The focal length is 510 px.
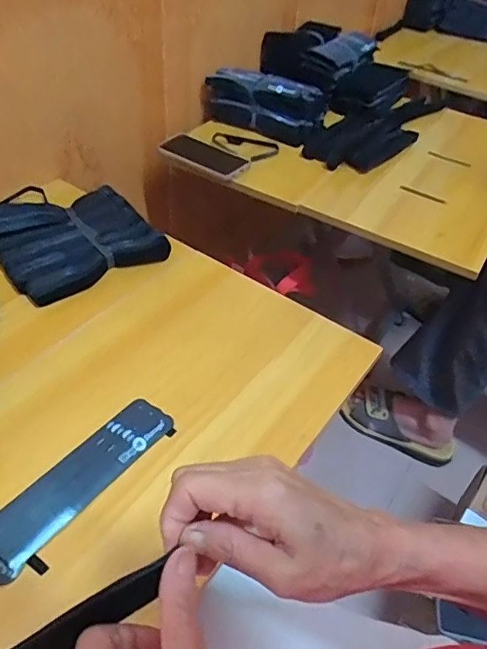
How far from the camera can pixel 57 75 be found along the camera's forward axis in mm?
781

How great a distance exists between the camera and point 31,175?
81.5 centimetres

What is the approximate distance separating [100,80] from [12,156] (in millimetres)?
198

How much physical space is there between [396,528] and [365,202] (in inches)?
31.05

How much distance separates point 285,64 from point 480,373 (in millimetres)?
769

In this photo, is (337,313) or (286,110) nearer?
(286,110)

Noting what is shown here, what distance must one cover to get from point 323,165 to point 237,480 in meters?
0.796

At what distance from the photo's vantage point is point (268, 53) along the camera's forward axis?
113.5cm

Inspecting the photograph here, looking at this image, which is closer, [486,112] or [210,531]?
[210,531]

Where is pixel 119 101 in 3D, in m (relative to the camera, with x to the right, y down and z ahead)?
(-0.216, -0.388, 0.884)

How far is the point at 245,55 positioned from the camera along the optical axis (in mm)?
1178

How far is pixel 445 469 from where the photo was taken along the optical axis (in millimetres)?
1060

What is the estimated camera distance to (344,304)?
133.4cm

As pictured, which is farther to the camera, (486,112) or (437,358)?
(486,112)

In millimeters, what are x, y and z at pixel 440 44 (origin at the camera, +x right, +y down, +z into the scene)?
(649, -921, 1671)

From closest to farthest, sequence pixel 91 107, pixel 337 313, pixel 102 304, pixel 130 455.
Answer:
pixel 130 455, pixel 102 304, pixel 91 107, pixel 337 313

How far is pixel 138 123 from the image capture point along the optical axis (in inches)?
36.82

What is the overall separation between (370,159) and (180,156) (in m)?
0.451

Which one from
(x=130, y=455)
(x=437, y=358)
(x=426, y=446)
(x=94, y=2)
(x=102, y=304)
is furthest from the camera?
(x=426, y=446)

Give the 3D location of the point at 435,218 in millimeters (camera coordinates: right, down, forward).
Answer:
(360, -199, 952)

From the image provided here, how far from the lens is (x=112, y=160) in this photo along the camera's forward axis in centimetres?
92.2

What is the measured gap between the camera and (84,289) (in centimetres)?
65.6

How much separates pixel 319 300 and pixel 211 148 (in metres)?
0.521
